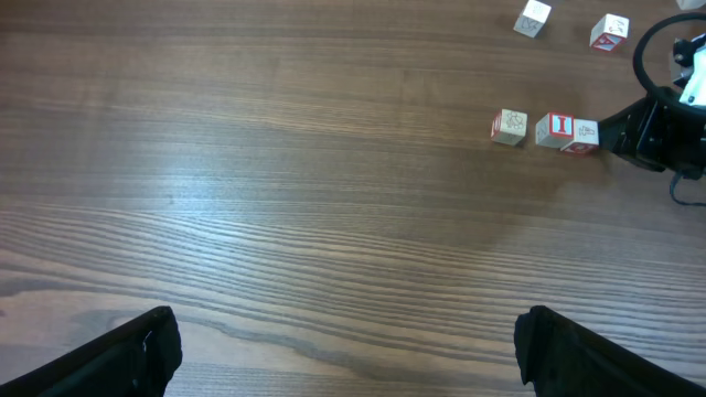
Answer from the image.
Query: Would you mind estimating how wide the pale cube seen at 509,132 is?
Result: approximately 3.5 centimeters
